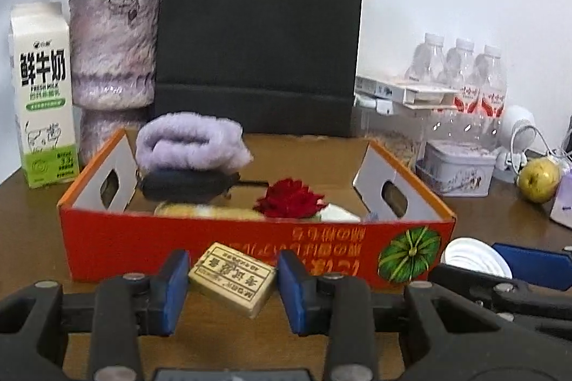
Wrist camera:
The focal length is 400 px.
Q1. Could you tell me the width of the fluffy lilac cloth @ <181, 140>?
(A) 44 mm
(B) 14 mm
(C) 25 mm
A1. A

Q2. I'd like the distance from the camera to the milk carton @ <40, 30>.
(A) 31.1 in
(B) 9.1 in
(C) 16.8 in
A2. C

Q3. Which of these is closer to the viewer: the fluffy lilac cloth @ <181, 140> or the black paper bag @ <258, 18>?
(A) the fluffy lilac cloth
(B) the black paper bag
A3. A

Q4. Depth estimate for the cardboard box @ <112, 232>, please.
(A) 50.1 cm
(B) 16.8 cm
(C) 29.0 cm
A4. C

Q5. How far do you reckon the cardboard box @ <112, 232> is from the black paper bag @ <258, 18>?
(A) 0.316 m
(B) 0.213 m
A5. A

